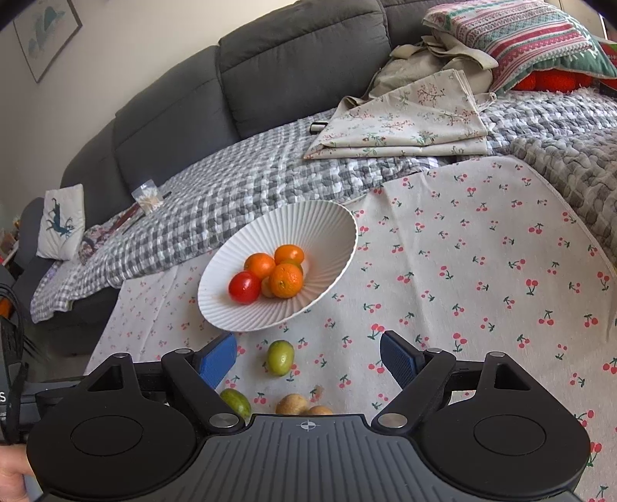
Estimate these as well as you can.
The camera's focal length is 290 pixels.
Q1. Is the breadth of the orange at [285, 281] smaller than 18 mm?
A1. nope

Q2. The red tomato: how wide?
A2. around 36 mm

Q3. Would you say the green fruit at [279, 356] or the white bowl is farther from the camera?
A3. the white bowl

Q4. Distance of the orange at [285, 281] from the lens?
A4. around 298 mm

Q5. So how far away from us is the red tomato in this picture?
A5. around 318 mm

